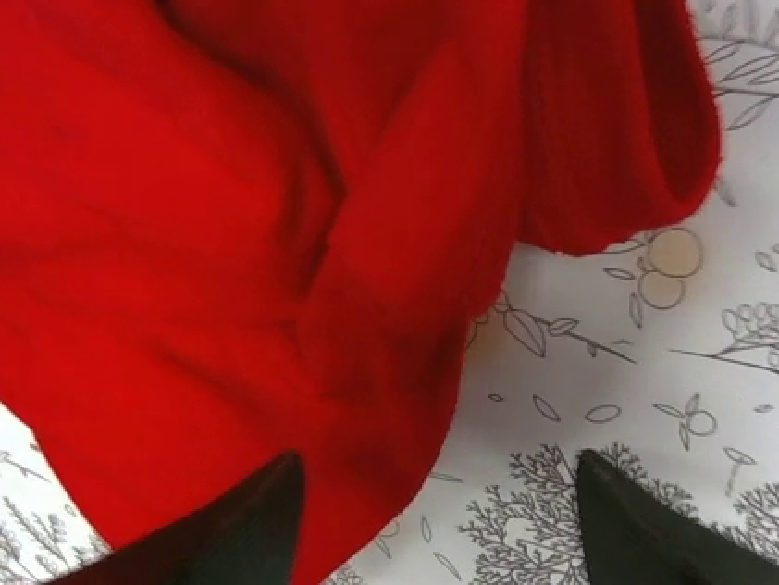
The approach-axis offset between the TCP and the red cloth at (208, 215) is 0.020 meters.
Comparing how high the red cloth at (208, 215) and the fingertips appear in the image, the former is higher.
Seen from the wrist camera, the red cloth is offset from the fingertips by 0.040 meters left.
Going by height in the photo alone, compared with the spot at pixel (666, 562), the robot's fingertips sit higher.
